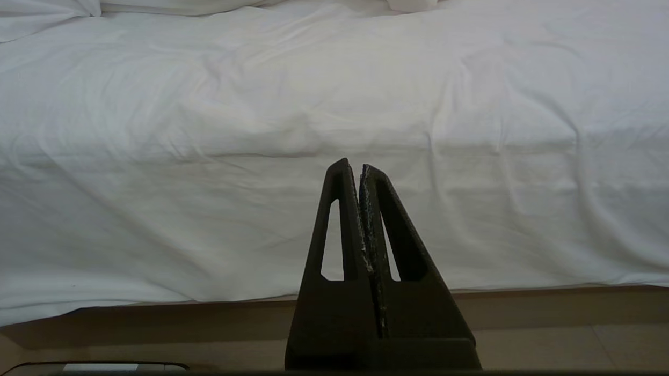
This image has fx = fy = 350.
(1) As seen in the photo, which lies farther from the camera: point 577,87 or point 489,328?
Solution: point 489,328
(2) As seen in the photo, which lies farther from the camera: point 78,162 or point 59,256?
Solution: point 59,256
(3) Is it more than 0.3 m from the camera to point 144,292?
Solution: Yes
(4) How far off is point 59,294 from whoever took this picture, in m? Just the number.
Solution: 0.458
(5) How far away from the viewer does point 253,268 sit, in m? Just the number.
Solution: 0.425
(6) Can you measure point 577,87 to point 489,328, in m? Just the number.
Solution: 0.560
